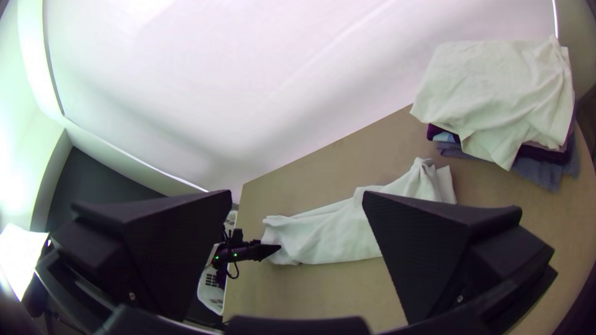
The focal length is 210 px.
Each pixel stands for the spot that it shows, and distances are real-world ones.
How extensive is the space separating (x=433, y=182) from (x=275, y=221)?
492 millimetres

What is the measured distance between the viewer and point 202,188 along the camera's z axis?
1244 mm

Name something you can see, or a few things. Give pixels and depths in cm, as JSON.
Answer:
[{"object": "shirt", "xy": [336, 232], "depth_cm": 45.8}]

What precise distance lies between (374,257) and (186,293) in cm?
42.3

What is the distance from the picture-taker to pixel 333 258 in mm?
448

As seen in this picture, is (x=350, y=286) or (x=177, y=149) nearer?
(x=350, y=286)

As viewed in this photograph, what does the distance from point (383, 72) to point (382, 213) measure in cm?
47.9

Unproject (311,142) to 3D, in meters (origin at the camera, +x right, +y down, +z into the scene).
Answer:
(0.045, 0.002, 0.748)

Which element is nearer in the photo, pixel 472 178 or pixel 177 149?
pixel 472 178

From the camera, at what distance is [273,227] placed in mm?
662

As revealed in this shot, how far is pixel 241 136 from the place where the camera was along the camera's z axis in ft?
2.46

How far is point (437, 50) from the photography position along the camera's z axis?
338 mm

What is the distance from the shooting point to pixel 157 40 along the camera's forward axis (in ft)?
1.40

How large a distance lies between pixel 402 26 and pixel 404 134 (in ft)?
0.82

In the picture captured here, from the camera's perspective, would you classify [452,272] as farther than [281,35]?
No

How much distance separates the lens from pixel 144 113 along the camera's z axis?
67.2 centimetres

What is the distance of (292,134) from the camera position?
2.365ft

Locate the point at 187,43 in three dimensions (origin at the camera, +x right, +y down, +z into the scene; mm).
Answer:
(-281, -250, 446)
